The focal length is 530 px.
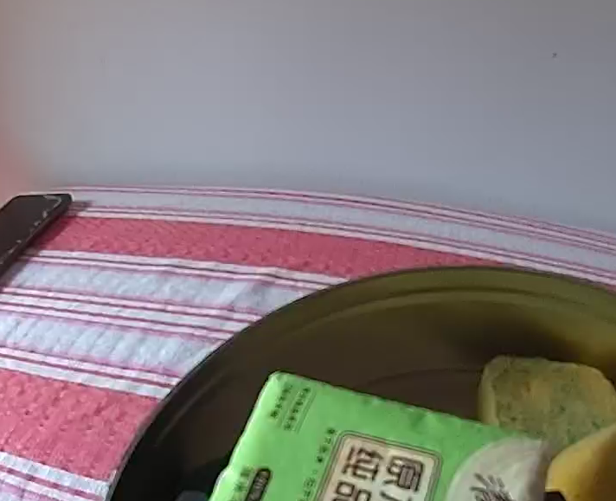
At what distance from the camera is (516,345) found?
217 mm

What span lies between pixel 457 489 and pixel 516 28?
0.342m

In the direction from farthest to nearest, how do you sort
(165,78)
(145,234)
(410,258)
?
1. (165,78)
2. (145,234)
3. (410,258)

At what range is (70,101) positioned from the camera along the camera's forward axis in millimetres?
436

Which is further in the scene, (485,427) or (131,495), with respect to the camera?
(131,495)

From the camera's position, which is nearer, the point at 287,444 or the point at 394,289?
the point at 287,444

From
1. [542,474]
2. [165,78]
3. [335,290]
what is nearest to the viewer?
[542,474]

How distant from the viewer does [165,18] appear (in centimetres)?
38.5

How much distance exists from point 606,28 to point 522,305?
247 mm

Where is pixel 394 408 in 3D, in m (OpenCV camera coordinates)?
(0.018, 0.033, 0.107)

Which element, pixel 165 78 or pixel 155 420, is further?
pixel 165 78

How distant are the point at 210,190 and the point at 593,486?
36.1 centimetres

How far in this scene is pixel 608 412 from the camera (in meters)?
0.189

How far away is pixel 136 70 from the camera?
1.352ft

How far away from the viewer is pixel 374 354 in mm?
209

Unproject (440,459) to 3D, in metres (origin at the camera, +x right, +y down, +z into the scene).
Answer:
(0.026, 0.041, 0.095)

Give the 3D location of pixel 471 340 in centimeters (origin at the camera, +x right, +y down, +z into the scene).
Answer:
(7.0, 3.7, 21.7)

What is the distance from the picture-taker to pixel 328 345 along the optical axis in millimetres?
202

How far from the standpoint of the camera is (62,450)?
0.699ft

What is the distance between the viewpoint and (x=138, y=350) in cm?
26.9

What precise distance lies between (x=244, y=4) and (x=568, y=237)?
0.302m

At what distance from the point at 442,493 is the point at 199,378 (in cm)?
10.0

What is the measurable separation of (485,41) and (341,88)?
0.112m
